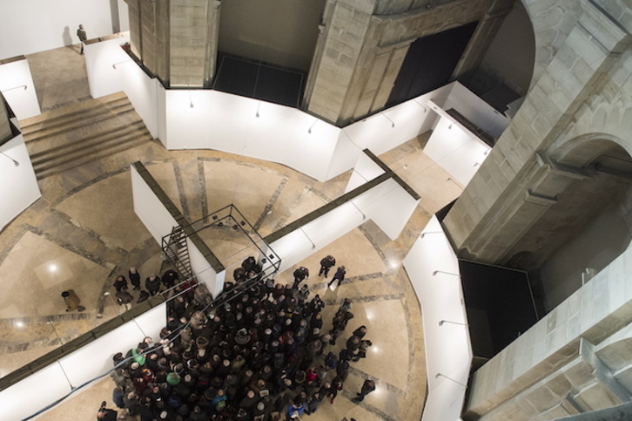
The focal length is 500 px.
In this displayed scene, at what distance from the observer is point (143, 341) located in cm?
1187

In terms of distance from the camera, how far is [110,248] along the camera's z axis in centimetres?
1462

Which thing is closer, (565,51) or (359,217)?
(565,51)

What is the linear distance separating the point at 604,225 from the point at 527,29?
8.71 meters

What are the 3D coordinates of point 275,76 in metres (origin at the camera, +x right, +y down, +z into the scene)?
(-1.38, -4.58, 16.94)

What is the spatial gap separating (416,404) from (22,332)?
10.5 m

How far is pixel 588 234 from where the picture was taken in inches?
501

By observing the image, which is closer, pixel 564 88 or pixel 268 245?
pixel 564 88

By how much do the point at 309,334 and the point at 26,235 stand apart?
28.5 feet

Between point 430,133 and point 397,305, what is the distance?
8.82 m

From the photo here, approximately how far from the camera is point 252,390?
37.5ft

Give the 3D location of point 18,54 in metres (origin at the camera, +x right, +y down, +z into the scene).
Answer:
(-10.48, -5.49, 17.47)

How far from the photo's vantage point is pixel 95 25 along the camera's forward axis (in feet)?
60.9

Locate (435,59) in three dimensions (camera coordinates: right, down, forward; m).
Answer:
(4.25, -5.34, 17.58)

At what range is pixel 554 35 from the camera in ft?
39.1

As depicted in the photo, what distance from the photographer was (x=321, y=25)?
47.5 feet

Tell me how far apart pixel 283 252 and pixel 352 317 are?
2.86m

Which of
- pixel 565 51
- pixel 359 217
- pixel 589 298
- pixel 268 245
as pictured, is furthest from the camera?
pixel 359 217

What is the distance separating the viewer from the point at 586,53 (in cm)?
1004

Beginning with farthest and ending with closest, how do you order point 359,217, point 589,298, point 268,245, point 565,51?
point 359,217 → point 268,245 → point 565,51 → point 589,298

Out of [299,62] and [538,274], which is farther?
[299,62]

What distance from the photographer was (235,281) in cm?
1375

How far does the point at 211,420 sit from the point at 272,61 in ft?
37.5
